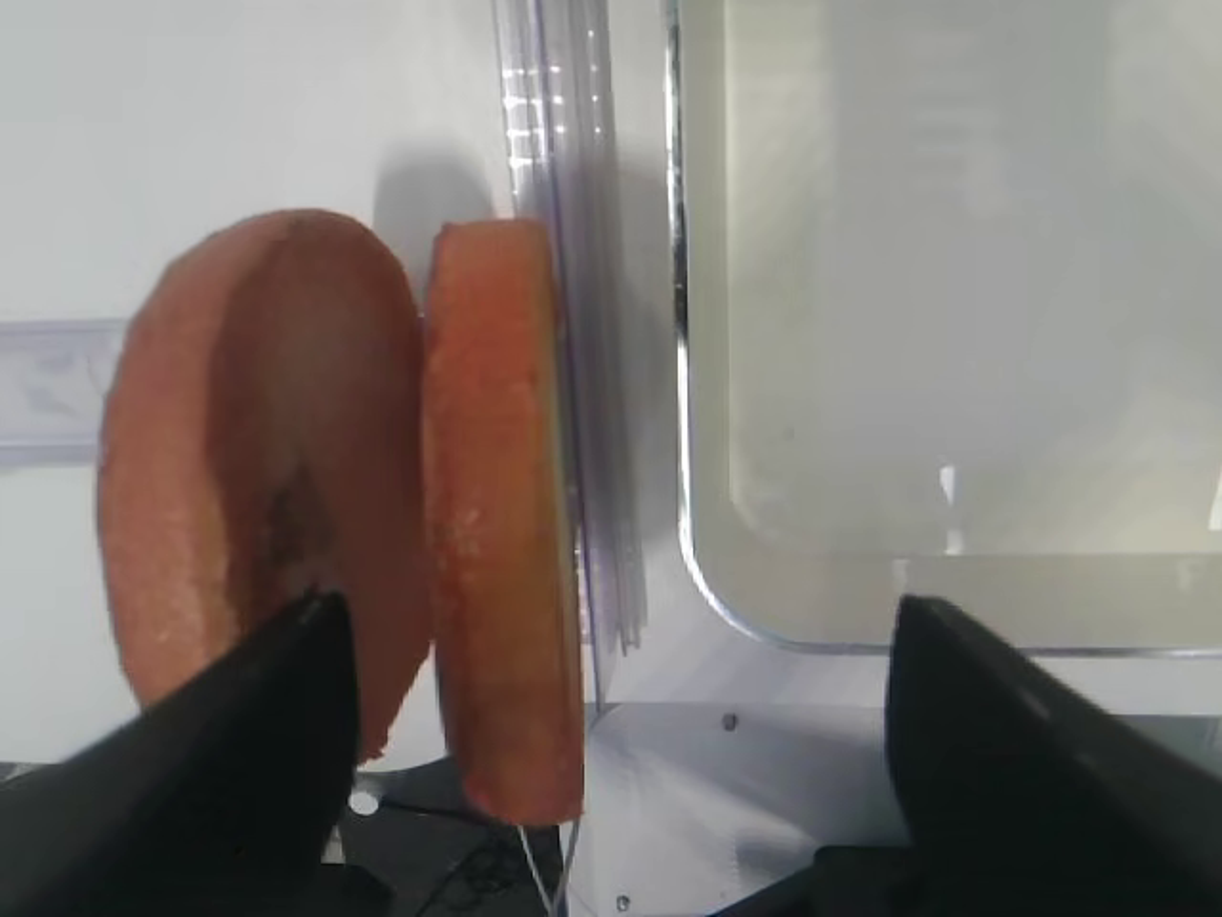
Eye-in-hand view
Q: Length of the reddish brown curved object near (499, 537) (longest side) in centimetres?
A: 8.5 centimetres
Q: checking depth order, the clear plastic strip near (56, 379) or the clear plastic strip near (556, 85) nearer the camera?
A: the clear plastic strip near (556, 85)
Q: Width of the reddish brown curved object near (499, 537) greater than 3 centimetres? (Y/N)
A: N
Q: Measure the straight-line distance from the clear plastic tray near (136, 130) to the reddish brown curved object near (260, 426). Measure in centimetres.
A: 10.7 centimetres
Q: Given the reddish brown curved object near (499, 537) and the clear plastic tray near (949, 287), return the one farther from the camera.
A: the clear plastic tray
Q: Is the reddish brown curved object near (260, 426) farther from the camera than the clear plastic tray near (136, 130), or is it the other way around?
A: the clear plastic tray
